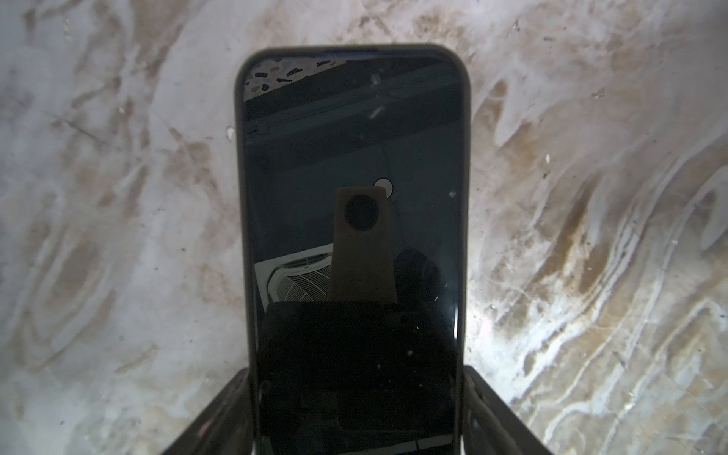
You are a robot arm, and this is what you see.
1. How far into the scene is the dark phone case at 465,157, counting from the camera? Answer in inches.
3.6in
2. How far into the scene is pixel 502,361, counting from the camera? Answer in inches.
4.0in
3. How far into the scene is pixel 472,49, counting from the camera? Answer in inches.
3.6in
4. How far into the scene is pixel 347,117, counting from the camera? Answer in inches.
3.5in
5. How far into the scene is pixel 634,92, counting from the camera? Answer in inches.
3.7in
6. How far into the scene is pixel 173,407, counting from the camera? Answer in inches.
3.9in
